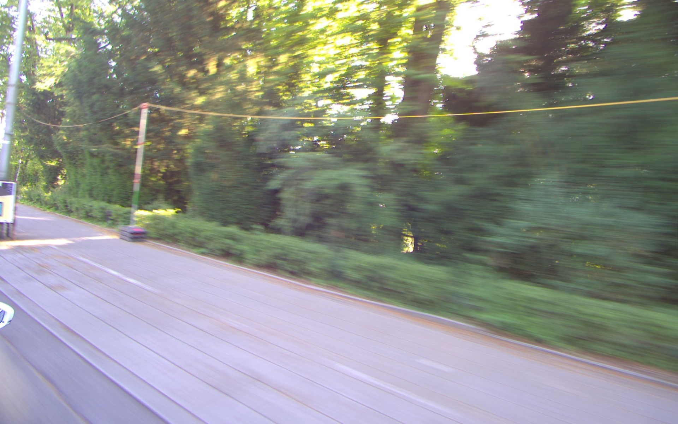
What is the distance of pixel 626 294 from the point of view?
476 centimetres

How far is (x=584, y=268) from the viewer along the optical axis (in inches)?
194

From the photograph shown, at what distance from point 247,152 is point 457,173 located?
5056 millimetres

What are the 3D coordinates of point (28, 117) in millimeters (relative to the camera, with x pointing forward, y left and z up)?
(17052, 15254, 4886)

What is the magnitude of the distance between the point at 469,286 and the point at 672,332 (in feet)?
8.38

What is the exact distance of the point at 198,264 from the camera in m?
7.18

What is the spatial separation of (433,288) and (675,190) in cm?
337

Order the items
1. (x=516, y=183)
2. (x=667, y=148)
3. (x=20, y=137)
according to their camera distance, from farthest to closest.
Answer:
(x=20, y=137)
(x=516, y=183)
(x=667, y=148)

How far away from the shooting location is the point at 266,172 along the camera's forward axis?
8.97 metres

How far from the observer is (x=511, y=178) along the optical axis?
6.07 meters

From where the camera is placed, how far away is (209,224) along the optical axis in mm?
8131

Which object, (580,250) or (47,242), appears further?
(47,242)

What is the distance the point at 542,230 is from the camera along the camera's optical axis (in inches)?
206

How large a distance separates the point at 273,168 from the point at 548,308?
668 centimetres

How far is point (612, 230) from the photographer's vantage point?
4.74 m

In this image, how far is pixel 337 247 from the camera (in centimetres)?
746

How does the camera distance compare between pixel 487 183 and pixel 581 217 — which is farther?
pixel 487 183

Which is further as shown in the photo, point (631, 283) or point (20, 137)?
point (20, 137)

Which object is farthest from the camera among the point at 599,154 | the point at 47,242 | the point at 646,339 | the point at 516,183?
the point at 47,242

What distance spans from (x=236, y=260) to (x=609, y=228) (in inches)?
265

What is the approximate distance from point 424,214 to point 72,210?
43.3 ft

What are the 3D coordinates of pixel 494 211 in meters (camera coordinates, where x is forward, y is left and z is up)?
(6.06, -2.67, 0.17)

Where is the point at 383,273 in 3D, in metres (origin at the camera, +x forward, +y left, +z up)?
(5.54, -0.68, -0.80)
